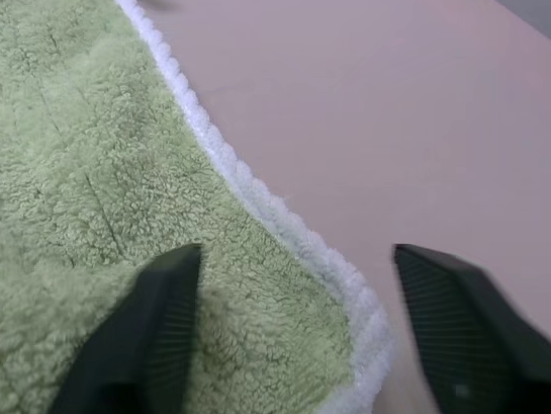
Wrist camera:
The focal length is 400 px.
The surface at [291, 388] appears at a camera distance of 0.092 m.
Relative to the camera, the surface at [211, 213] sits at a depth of 0.116 m.
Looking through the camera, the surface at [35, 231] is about 0.098 m away.
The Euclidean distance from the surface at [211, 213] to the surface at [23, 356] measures 0.061 m.
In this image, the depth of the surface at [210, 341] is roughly 0.092 m.
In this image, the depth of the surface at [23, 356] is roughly 0.067 m.
